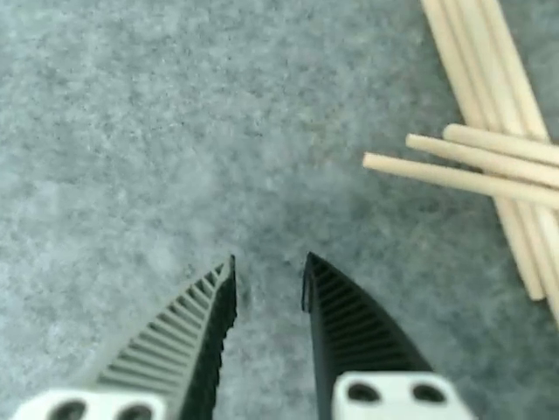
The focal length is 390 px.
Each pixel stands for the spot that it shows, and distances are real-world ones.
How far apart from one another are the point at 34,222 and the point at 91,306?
39 mm

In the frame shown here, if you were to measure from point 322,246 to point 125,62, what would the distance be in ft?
0.325

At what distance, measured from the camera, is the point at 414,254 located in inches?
5.44

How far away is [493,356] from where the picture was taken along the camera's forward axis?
136mm

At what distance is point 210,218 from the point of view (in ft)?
0.471

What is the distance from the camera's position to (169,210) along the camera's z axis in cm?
14.5

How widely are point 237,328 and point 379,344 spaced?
0.068 metres

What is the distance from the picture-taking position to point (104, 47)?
5.78 inches

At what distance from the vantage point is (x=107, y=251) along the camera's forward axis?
14.7 cm

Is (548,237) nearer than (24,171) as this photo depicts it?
Yes

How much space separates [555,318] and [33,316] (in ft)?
0.611

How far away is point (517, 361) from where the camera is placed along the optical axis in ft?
0.443

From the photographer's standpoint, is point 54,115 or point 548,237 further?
point 54,115

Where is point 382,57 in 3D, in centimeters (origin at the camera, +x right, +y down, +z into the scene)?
(3.6, -5.3, 13.8)

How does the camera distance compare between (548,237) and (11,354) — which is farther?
(11,354)

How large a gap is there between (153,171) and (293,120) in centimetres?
5.5

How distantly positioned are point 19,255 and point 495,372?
7.02 inches

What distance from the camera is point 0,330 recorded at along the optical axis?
15.1 centimetres

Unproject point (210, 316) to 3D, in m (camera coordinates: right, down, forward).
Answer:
(-0.017, 0.026, 0.098)

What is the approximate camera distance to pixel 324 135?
14.0 centimetres

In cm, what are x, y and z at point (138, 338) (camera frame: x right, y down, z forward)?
(-3.2, 2.9, 9.0)
